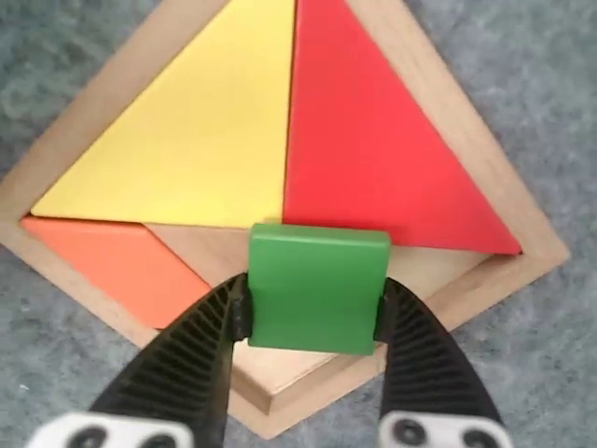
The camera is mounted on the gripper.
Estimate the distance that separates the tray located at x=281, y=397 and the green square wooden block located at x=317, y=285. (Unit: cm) The distance is about 5.8cm.
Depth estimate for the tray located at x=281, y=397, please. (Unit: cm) It's roughly 15.9cm from the lens.
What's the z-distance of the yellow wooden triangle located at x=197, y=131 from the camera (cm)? About 12.0cm.
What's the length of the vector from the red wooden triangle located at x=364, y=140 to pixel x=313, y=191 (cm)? Close to 2.1cm.
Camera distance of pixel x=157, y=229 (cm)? It's roughly 13.3cm from the lens.
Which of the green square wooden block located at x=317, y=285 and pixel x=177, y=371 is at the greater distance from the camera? That's the green square wooden block located at x=317, y=285.
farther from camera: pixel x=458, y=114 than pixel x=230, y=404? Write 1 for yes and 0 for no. 0
